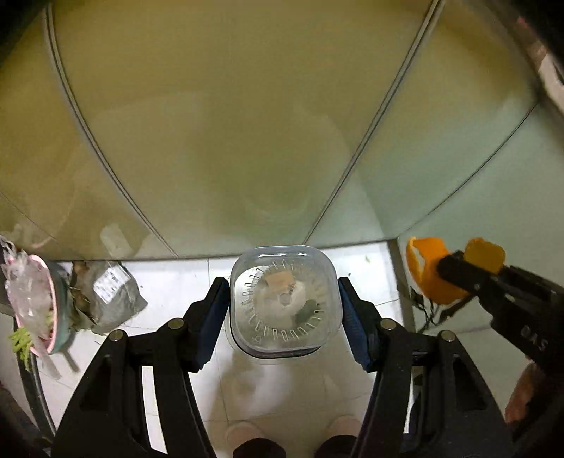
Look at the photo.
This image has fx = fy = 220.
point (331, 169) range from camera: 33.7 centimeters.
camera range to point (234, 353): 47.7 centimeters.
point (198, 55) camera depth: 14.1 centimeters.
